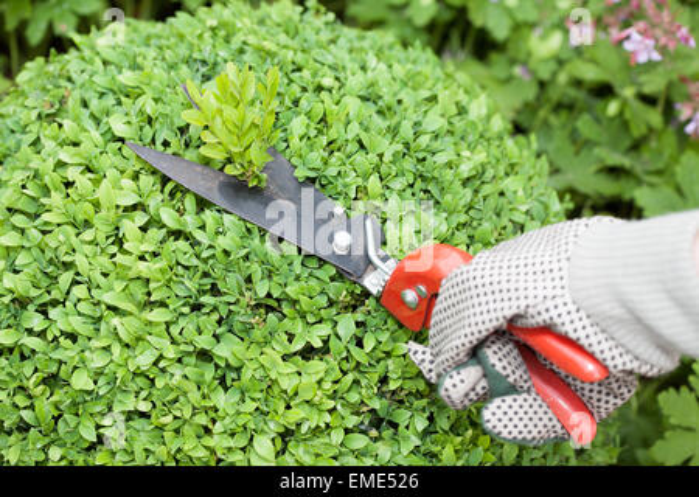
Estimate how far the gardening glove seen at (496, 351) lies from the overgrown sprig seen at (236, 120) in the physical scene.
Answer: Straight line: 19.4 centimetres.
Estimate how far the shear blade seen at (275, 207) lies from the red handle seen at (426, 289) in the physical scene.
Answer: Straight line: 10.2 centimetres.
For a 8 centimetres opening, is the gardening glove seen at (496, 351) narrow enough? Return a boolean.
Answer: false
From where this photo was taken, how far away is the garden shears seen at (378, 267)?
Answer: Somewhere near 64.8 centimetres.
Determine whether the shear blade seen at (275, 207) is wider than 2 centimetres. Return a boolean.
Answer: true
